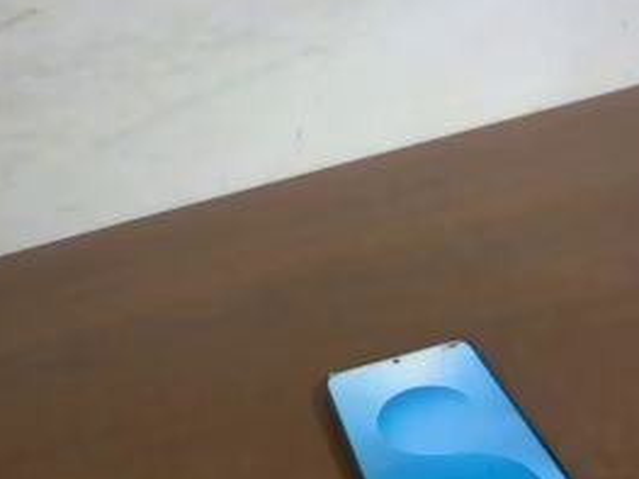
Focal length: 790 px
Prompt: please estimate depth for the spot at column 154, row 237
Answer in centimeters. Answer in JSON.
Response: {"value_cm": 58.8}

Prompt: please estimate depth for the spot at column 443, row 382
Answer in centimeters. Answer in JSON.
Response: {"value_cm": 37.4}

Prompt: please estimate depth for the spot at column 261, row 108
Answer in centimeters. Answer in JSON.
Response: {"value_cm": 61.4}

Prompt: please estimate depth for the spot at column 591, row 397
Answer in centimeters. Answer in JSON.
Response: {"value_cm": 36.3}

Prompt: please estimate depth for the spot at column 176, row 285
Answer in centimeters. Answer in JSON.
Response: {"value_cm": 51.7}

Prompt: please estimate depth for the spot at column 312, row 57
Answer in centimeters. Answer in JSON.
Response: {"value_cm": 60.8}

